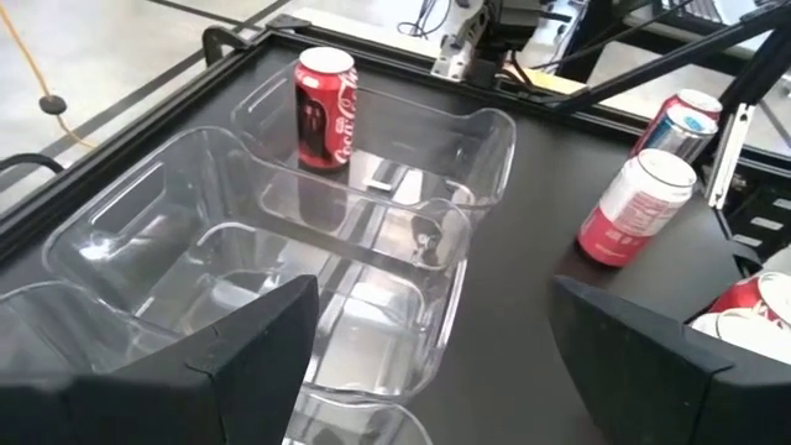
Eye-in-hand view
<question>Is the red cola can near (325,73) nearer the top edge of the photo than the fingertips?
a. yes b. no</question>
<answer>a.</answer>
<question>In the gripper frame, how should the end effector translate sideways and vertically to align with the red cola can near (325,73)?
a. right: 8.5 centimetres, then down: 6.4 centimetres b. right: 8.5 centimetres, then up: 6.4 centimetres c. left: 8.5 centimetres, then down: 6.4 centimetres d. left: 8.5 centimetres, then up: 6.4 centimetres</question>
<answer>d.</answer>
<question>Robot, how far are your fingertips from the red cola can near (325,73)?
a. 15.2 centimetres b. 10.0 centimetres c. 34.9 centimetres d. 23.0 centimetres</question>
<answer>c.</answer>
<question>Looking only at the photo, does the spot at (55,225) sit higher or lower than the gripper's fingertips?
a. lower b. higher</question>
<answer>b.</answer>
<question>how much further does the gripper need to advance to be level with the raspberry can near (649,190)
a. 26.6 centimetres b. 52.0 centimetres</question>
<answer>a.</answer>
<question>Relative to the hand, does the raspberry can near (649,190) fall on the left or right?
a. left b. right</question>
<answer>b.</answer>
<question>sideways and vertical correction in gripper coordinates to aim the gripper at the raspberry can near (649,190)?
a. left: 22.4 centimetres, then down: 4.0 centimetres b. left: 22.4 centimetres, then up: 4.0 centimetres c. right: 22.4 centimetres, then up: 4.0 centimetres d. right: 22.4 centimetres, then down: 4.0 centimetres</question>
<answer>d.</answer>
